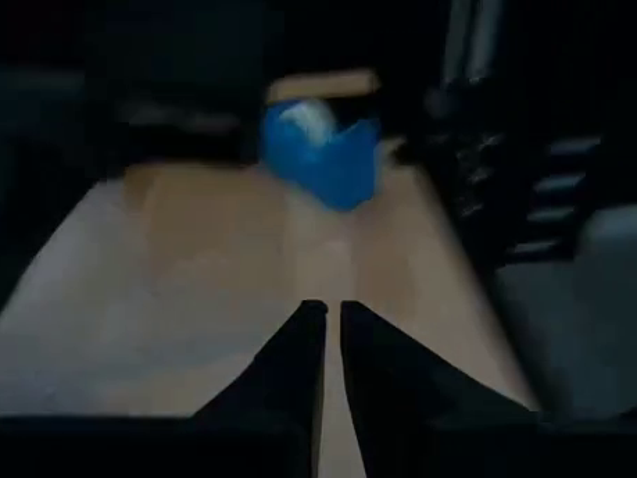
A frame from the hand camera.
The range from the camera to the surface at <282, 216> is 14.9 in.
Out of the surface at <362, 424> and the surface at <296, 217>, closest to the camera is the surface at <362, 424>.
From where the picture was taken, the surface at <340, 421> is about 9.3 in away.
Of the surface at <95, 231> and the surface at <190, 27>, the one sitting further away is the surface at <95, 231>.
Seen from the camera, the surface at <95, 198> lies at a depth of 16.5 in.
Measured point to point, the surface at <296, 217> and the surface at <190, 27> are 11.1 in apart.
